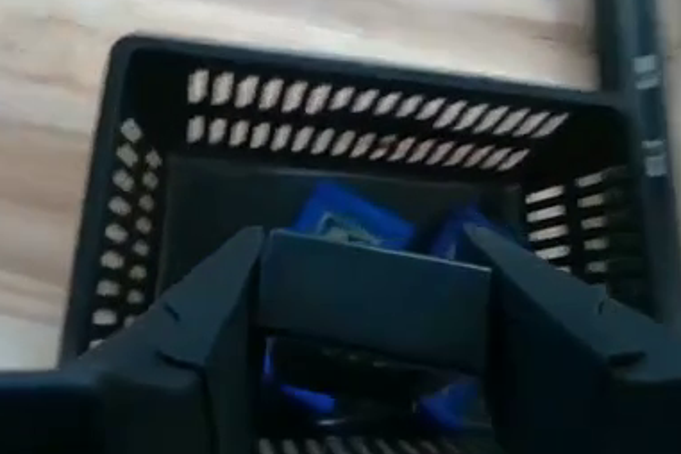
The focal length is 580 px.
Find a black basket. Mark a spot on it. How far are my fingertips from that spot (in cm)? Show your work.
Where the fingertips would meet: pixel (373, 245), depth: about 10.9 cm
Black basket: pixel (231, 124), depth: about 17.9 cm
Ahead = object depth - fingertip depth = 17.9 - 10.9 = 7.0 cm
Right of the fingertips: about -3.7 cm
Down from the fingertips: about -2.6 cm
Straight-line distance = sqrt(ahead^2 + right^2 + down^2) = sqrt(7.0^2 + (-3.7)^2 + (-2.6)^2) = 8.3 cm
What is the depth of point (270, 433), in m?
0.153
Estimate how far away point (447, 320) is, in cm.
8.5
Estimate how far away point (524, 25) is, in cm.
24.3
